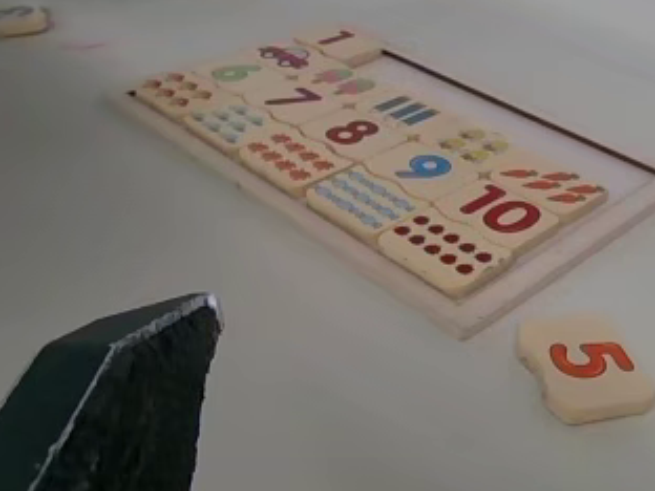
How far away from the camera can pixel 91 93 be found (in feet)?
1.179

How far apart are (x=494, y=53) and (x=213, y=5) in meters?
0.153

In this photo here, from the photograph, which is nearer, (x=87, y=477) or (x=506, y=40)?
(x=87, y=477)

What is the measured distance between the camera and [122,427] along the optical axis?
7.5 cm

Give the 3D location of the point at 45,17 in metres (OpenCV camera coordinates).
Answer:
(-0.136, -0.111, 0.419)

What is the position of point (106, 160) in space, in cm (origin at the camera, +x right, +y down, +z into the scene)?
(-8.1, -3.1, 31.5)

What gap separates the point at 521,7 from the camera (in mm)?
444

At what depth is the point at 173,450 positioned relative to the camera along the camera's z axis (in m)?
0.088

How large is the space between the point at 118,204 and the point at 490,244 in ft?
0.415

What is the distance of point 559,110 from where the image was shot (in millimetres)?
343

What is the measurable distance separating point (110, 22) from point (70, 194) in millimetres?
160

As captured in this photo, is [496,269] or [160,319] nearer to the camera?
[160,319]

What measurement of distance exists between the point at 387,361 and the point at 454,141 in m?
0.119

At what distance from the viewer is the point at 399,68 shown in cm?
37.8

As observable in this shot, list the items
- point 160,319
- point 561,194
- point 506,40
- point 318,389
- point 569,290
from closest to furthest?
point 160,319, point 318,389, point 569,290, point 561,194, point 506,40

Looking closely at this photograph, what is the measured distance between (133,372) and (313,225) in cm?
19.8

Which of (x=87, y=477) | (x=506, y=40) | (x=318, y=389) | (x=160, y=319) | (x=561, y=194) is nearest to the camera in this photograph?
(x=87, y=477)

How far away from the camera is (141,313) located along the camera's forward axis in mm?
91

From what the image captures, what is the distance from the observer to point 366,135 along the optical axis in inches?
12.55

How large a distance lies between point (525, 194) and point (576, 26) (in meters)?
0.179

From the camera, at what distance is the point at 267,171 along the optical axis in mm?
298

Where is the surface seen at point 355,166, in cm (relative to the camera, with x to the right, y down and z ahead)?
(1.1, -2.9, 30.0)

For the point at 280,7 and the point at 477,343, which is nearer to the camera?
the point at 477,343
